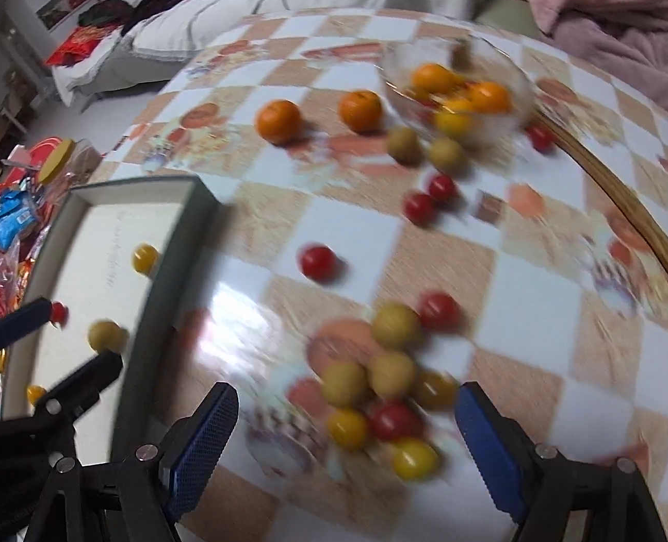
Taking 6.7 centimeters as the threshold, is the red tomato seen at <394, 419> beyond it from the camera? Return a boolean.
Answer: True
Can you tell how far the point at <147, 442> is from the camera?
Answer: 17.1 centimeters.
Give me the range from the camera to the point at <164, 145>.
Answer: 29.2 centimeters.
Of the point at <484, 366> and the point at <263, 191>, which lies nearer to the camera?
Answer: The point at <484, 366>.
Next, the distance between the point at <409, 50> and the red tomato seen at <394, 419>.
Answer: 28.3 centimeters.
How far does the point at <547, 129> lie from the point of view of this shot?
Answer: 19.8 centimeters.
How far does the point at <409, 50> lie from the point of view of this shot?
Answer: 22.4 centimeters.
